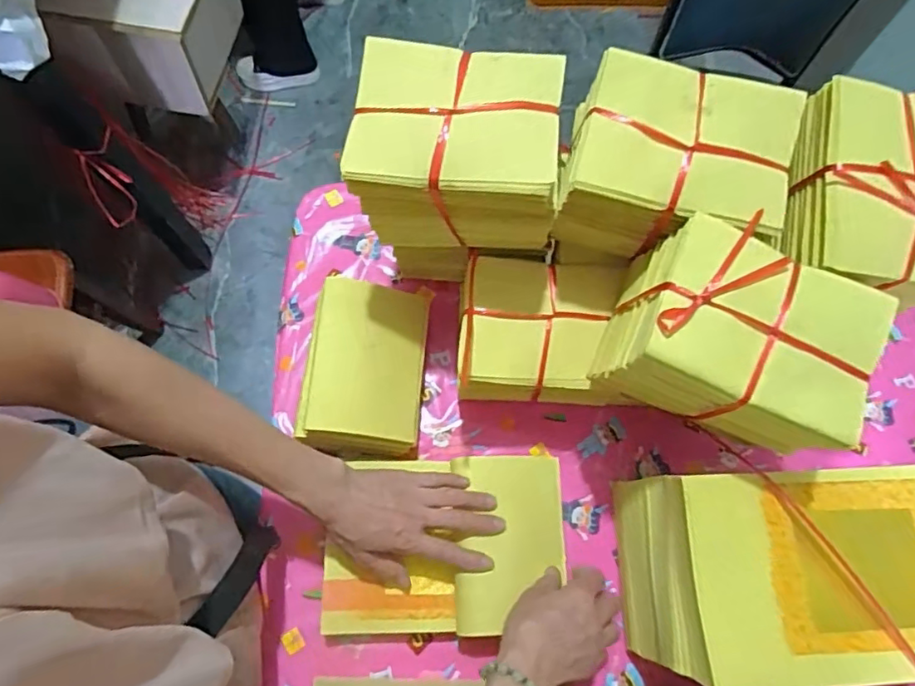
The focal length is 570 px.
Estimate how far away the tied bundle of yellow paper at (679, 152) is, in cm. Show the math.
Endpoints: (571, 143), (788, 185)
Physical size: about 19.0 cm
Size in the image = sqrt((788 - 571)^2 + (185 - 143)^2) = 221 px
Depth = focal length * physical size / size in the image = 570 * 19.0 / 221 = 49.0 cm
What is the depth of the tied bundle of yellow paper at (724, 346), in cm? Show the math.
Endpoints: (610, 317), (866, 412)
Physical size: about 21.7 cm
Size in the image = sqrt((866 - 610)^2 + (412 - 317)^2) = 273 px
Depth = focal length * physical size / size in the image = 570 * 21.7 / 273 = 45.3 cm
